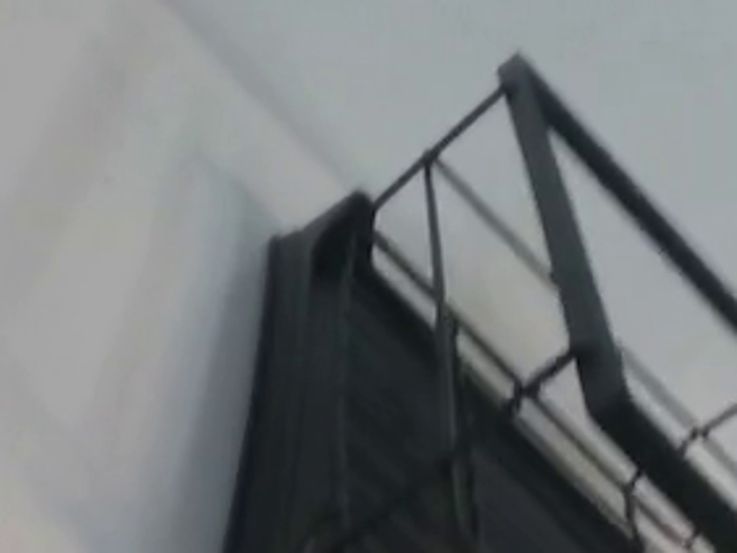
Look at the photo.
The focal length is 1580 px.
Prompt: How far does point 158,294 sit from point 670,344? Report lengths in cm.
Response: 39.5 cm

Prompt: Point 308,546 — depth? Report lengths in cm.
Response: 44.2 cm

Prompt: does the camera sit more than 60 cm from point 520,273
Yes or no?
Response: yes

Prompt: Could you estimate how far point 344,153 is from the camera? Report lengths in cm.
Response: 80.8 cm

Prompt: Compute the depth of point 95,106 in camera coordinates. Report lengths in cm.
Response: 61.4 cm

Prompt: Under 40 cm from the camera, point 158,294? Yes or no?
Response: no

